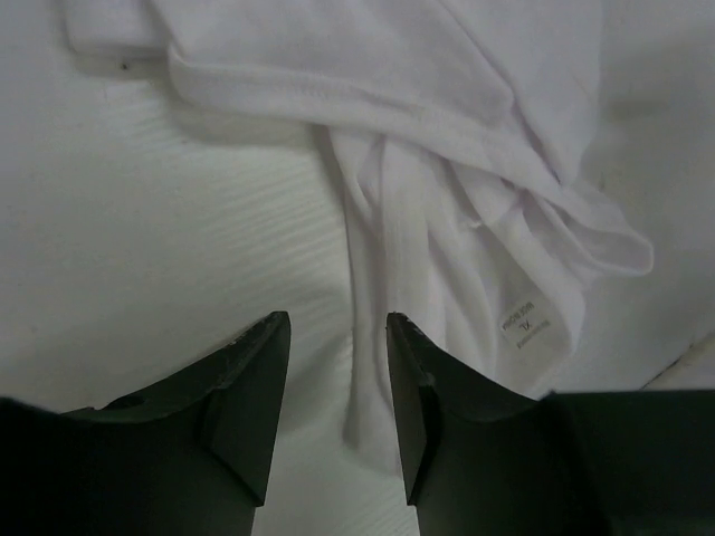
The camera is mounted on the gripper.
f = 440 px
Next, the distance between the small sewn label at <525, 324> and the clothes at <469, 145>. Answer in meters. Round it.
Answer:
0.09 m
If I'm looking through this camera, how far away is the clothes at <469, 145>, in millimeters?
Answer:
162 mm
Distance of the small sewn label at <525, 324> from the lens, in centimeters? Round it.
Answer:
20 cm
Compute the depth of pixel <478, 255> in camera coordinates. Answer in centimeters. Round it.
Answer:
18 cm
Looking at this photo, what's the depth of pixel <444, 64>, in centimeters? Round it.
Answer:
15 cm
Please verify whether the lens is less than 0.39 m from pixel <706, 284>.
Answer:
Yes
